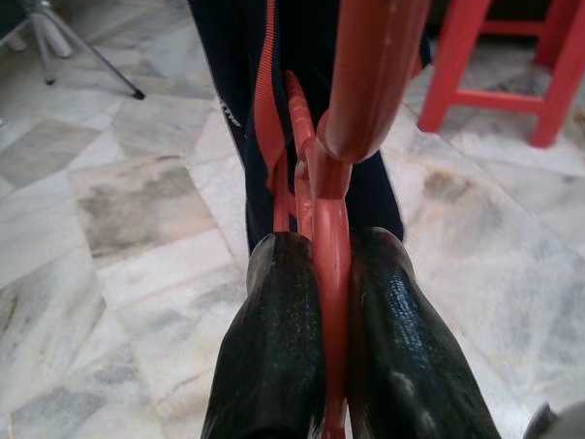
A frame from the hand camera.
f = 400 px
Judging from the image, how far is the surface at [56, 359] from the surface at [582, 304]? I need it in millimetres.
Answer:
~1146 mm.
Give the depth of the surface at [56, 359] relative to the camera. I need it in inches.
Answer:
~34.6 in.
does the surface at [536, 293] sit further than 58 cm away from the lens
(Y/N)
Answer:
Y.
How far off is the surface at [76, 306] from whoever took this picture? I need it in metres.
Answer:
~0.943 m.
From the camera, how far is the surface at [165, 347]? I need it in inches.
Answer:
~34.0 in.
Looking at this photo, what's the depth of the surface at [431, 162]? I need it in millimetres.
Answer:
~1063 mm.
